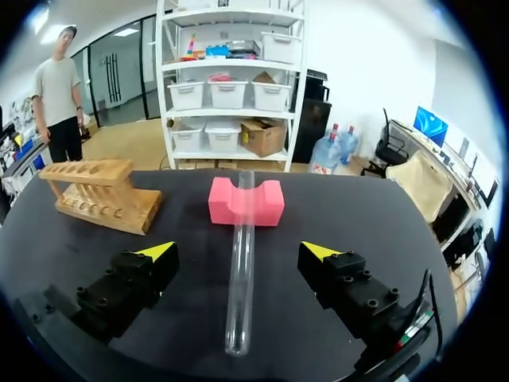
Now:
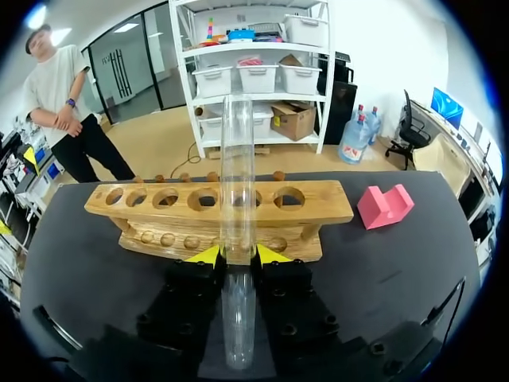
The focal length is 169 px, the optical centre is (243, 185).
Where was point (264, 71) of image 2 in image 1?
[233, 87]
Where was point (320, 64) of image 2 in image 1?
[296, 83]
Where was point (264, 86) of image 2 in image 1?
[233, 102]
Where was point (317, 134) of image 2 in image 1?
[286, 151]
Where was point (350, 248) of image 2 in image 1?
[180, 235]
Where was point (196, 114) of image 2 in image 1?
[168, 125]
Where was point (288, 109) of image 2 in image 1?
[256, 125]
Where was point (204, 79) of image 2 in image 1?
[178, 93]
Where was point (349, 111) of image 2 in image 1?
[322, 129]
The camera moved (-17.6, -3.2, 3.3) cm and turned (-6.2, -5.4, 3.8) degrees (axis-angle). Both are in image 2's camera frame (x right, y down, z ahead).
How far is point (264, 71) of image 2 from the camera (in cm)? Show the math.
Match in image 1: (233, 87)
Lens distortion: too large to triangulate
Depth by eye ≈ 98.9 cm
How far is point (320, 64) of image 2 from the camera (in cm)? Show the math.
Match in image 1: (296, 83)
Lens distortion: too large to triangulate
Depth by eye ≈ 121.4 cm
